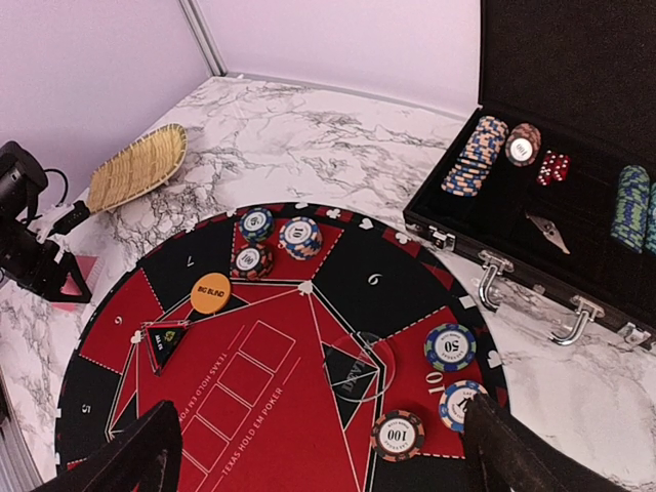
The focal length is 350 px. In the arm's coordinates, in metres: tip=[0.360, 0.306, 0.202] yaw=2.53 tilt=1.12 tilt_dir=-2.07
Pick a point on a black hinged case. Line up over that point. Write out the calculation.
Black hinged case: pixel (568, 67)
Where the gripper would land: (373, 452)
Gap right in the picture ≈ 0.258 m
Gap up in the picture ≈ 0.299 m
Picture right, in the arm's axes = (cos(yaw), sin(yaw)) = (cos(2.53), sin(2.53)) = (-0.819, 0.574)
Picture up, in the arm's axes = (-sin(yaw), cos(yaw)) = (-0.574, -0.819)
Move = gap right × picture right + gap up × picture up = 0.258 × (-0.819, 0.574) + 0.299 × (-0.574, -0.819) = (-0.383, -0.097) m
Target = tip + move = (0.360, 0.306) + (-0.383, -0.097) = (-0.023, 0.209) m
Distance to move = √((-0.383)² + (-0.097)²) = 0.395 m
Lined up to begin with (within 0.02 m)? 0.395 ≥ 0.02, so no
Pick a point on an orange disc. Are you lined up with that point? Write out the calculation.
Orange disc: pixel (210, 292)
Where the gripper would land: (373, 452)
Gap right in the picture ≈ -0.161 m
Gap up in the picture ≈ 0.164 m
Picture right, in the arm's axes = (cos(yaw), sin(yaw)) = (cos(2.53), sin(2.53)) = (-0.819, 0.574)
Picture up, in the arm's axes = (-sin(yaw), cos(yaw)) = (-0.574, -0.819)
Move = gap right × picture right + gap up × picture up = -0.161 × (-0.819, 0.574) + 0.164 × (-0.574, -0.819) = (0.038, -0.227) m
Target = tip + move = (0.360, 0.306) + (0.038, -0.227) = (0.398, 0.079) m
Distance to move = √(0.038² + (-0.227)²) = 0.230 m
Lined up (within 0.02 m)? 0.230 ≥ 0.02, so no
